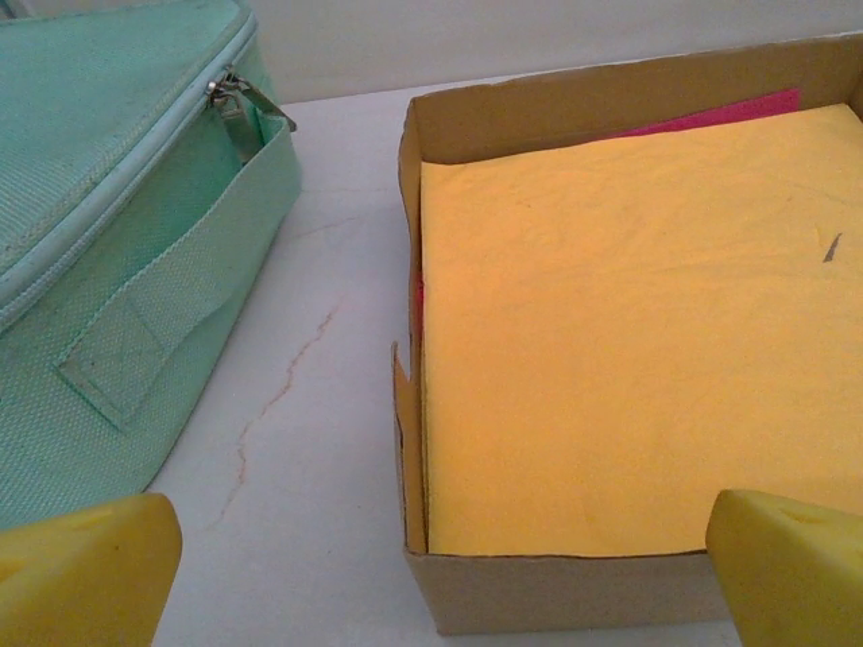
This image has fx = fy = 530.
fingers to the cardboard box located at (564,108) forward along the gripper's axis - 7.7 in
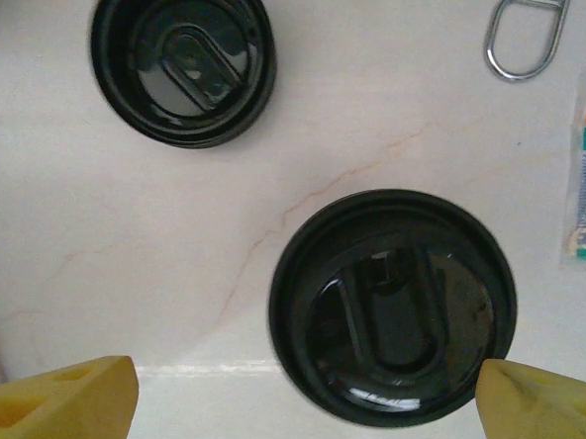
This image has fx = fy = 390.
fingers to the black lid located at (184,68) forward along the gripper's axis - 6.0 in
